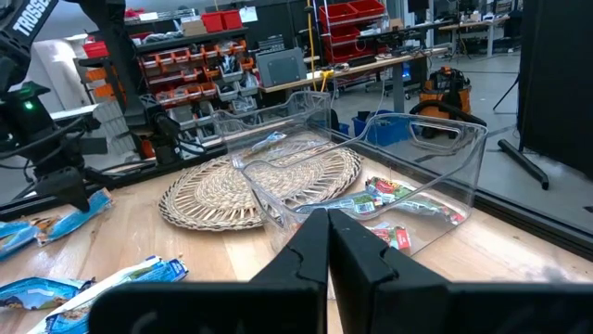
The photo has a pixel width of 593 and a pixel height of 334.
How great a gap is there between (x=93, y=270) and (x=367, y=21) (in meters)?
5.31

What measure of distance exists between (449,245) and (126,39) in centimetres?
68.0

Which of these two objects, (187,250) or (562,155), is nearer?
(187,250)

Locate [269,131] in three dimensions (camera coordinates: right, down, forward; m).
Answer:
(-0.072, -0.094, 0.733)

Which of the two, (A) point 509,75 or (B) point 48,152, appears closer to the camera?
(B) point 48,152

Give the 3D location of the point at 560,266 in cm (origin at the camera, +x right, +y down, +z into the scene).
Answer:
(23.8, 8.8, 27.2)

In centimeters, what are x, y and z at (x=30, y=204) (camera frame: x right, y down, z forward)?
(-57.6, 7.4, 64.0)

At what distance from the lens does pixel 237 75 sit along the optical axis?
2.43 m

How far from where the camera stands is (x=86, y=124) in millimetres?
519

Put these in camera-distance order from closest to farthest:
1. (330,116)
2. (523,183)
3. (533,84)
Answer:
(330,116) → (523,183) → (533,84)

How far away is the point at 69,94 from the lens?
471.3 cm

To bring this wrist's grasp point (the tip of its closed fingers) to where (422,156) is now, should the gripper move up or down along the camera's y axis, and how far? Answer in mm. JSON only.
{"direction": "up", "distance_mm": 39}

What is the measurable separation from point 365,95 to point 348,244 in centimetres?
468.9

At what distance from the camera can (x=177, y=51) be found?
2.32 meters

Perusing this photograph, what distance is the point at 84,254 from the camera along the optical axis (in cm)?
44.6

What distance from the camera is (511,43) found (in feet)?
16.36

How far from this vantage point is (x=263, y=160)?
659 mm

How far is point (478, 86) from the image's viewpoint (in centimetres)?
408.0

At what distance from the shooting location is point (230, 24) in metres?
2.38

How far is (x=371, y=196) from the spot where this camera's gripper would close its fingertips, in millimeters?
306

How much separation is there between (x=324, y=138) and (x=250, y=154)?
0.579 feet

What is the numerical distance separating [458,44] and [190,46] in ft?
15.60

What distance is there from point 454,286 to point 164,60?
8.494ft

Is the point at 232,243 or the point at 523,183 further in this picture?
the point at 523,183

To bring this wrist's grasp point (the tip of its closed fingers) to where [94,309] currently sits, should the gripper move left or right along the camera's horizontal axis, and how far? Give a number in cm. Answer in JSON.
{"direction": "left", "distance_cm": 3.6}

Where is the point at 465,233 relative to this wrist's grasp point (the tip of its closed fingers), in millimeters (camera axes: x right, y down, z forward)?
(177, 53, 227)

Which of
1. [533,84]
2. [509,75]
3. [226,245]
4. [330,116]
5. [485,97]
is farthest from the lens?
[509,75]
